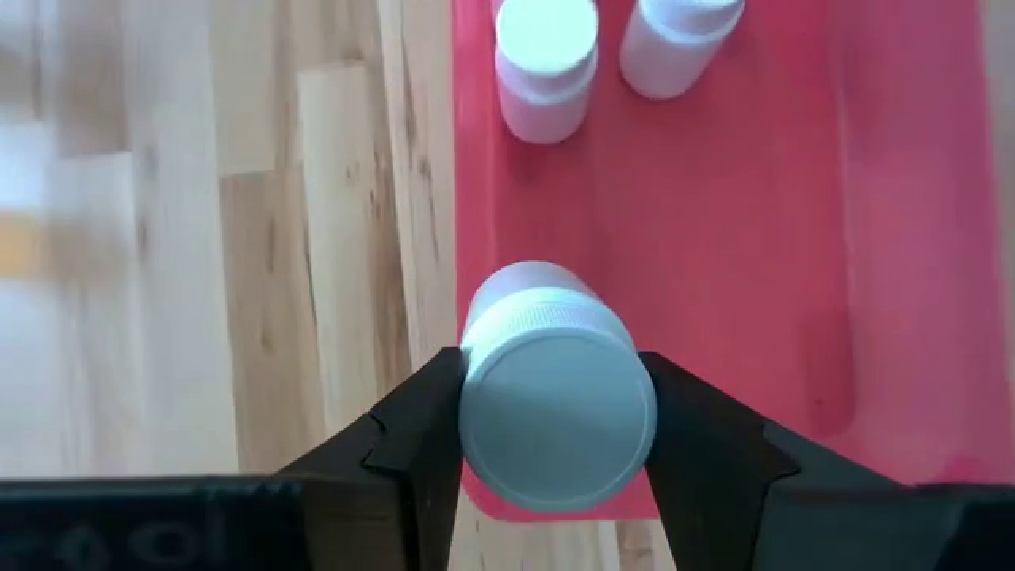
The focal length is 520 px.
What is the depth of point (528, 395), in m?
0.085
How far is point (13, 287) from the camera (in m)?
0.253
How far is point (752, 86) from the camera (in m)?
0.249
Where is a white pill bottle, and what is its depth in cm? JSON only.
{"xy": [555, 403], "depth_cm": 8.5}
